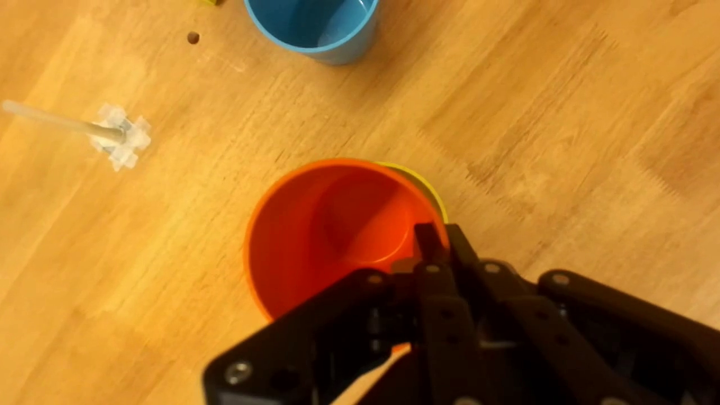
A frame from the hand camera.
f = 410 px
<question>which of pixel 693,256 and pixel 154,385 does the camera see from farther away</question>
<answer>pixel 154,385</answer>
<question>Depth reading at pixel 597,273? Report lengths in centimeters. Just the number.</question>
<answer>30.3</answer>
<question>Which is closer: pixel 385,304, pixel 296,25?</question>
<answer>pixel 385,304</answer>
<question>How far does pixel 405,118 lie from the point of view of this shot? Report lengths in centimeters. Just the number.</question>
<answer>30.5</answer>
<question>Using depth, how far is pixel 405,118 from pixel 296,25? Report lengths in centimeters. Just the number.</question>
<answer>10.2</answer>
